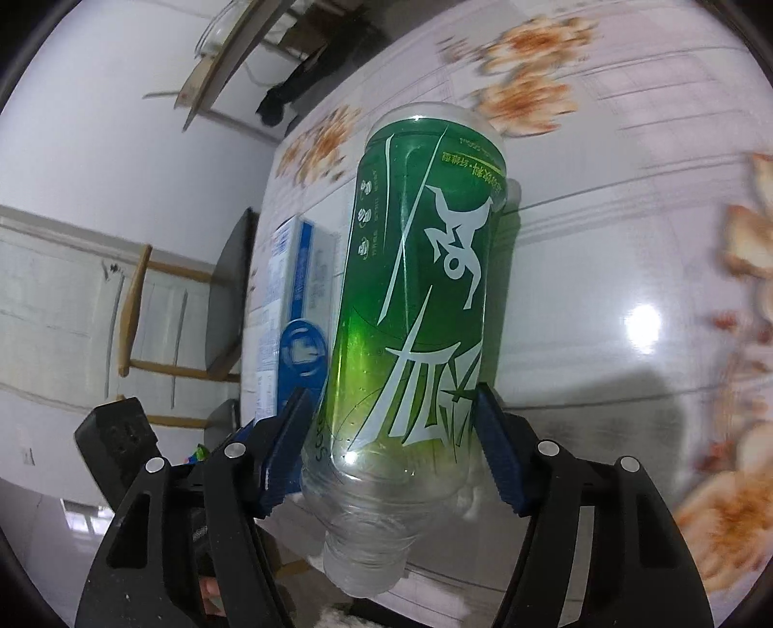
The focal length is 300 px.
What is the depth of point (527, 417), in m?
0.11
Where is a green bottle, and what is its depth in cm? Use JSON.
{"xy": [416, 300], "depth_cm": 10.0}
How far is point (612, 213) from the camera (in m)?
0.10
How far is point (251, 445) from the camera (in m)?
0.08
